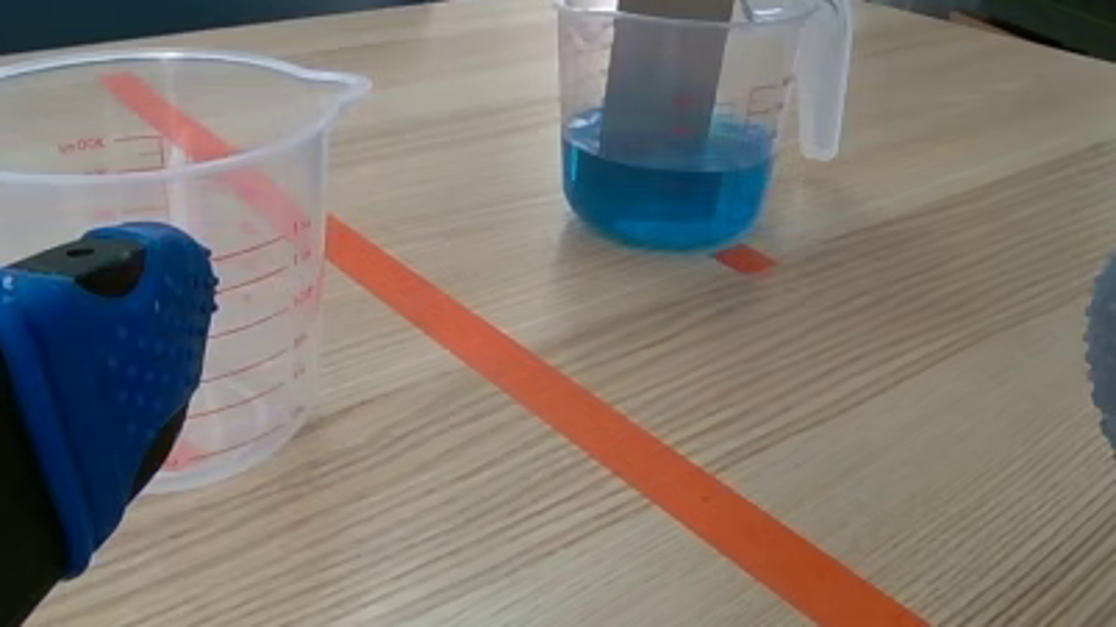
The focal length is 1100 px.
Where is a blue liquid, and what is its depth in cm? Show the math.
Location: (695, 195)
Edge pixels: (564, 175), (763, 190)
Size in the image = √((763 - 564)² + (190 - 175)²) = 200 px
Real size ≈ 7.2 cm
Depth = focal length × real size / size in the image = 1100 × 7.2 / 200 = 39.6 cm
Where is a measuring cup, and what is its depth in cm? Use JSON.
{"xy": [678, 106], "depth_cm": 36.3}
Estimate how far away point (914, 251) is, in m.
0.414
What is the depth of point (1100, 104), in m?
0.616
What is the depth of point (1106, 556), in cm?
25.9
